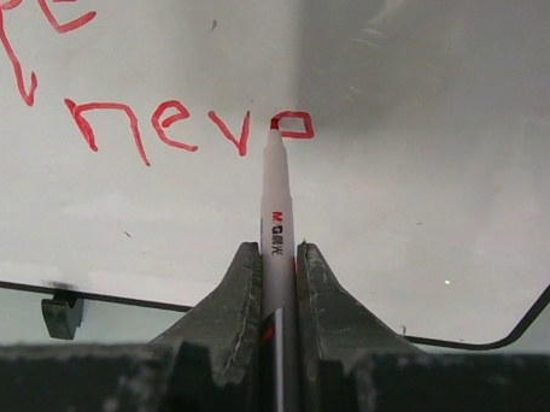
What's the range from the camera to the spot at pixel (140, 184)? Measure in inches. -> Somewhere near 8.6 in.
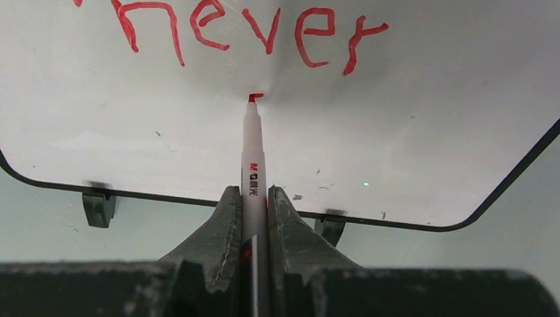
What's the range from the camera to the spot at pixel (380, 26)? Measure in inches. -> Somewhere near 6.3 in.
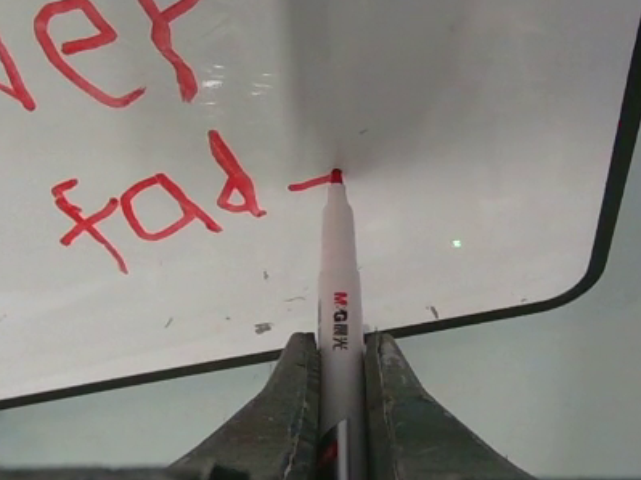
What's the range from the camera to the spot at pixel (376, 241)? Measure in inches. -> Somewhere near 8.3 in.
